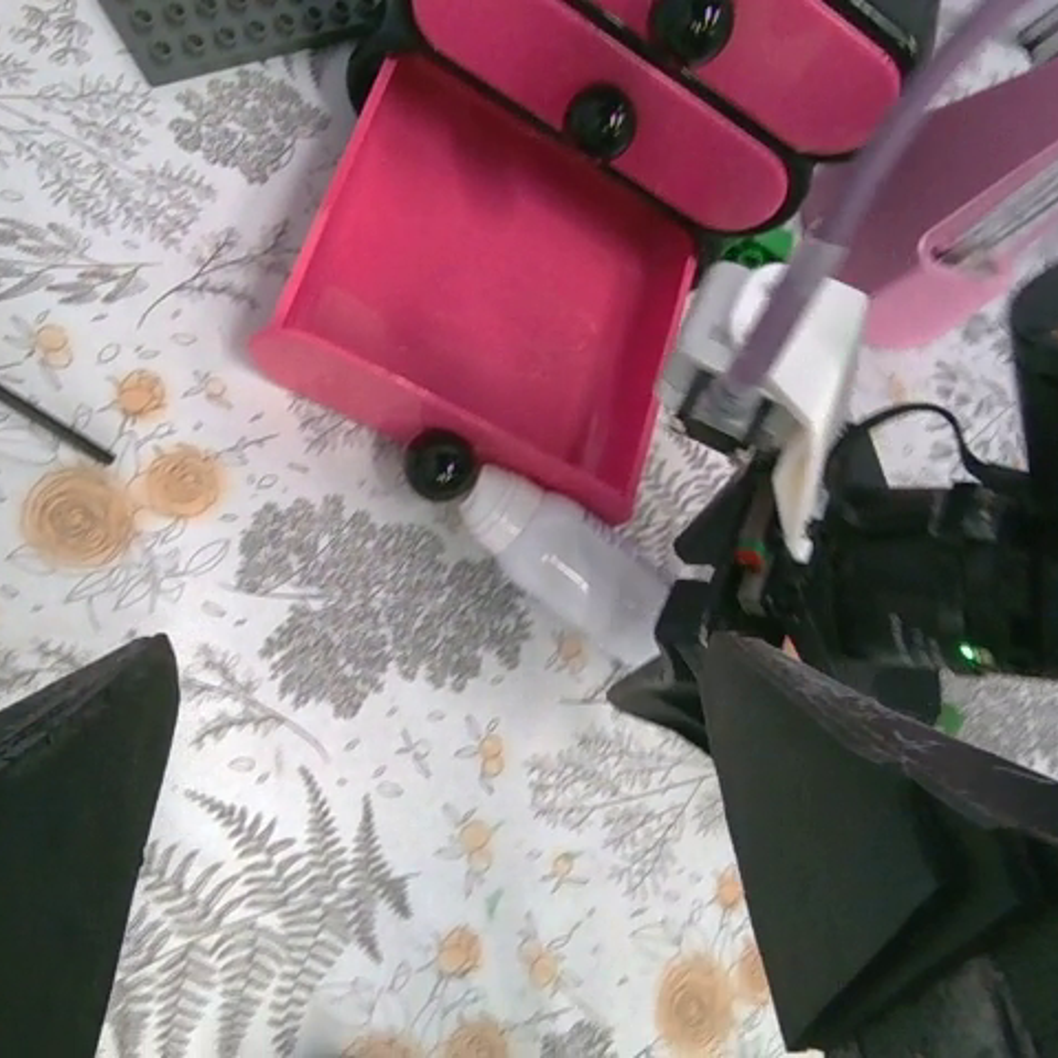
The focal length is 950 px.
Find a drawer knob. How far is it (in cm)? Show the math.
Position in the image: (598, 122)
Edge pixels: (599, 87), (599, 159)
Size in the image = 159 − 87 = 72 px
True size ≈ 2.7 cm
Distance from the camera = focal length × true size ÷ size in the image = 950 × 2.7 ÷ 72 = 35.6 cm
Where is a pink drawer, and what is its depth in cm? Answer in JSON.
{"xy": [799, 71], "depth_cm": 34.0}
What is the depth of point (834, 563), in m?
0.291
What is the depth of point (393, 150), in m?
0.442
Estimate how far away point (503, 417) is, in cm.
43.5
